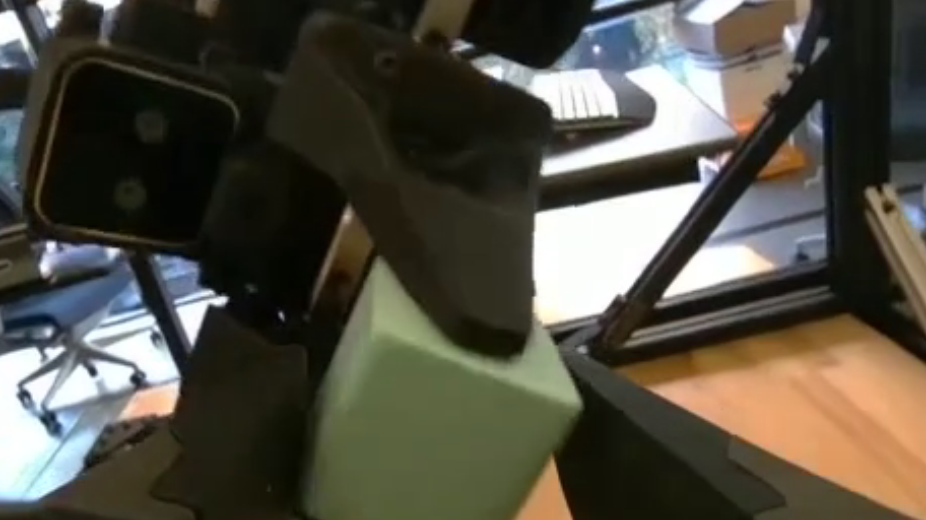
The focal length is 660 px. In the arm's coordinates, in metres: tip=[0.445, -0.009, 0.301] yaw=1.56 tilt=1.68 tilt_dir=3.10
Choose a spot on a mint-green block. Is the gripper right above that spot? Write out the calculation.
Mint-green block: at (441, 421)
Where the gripper would land: (430, 376)
Error right in the picture ≈ 0.001 m
Error up in the picture ≈ -0.026 m
Picture right, in the arm's axes = (cos(yaw), sin(yaw)) = (cos(1.56), sin(1.56)) = (0.011, 1.000)
Picture up, in the arm's axes = (-sin(yaw), cos(yaw)) = (-1.000, 0.011)
Move = error right · picture right + error up · picture up = 0.001 · (0.011, 1.000) + (-0.026) · (-1.000, 0.011) = (0.026, 0.001) m
Goal = tip + move = (0.445, -0.009) + (0.026, 0.001) = (0.471, -0.008) m
Length of the move = √(0.026² + 0.001²) = 0.026 m
Lined up (within 0.02 m)? 0.026 ≥ 0.02, so no
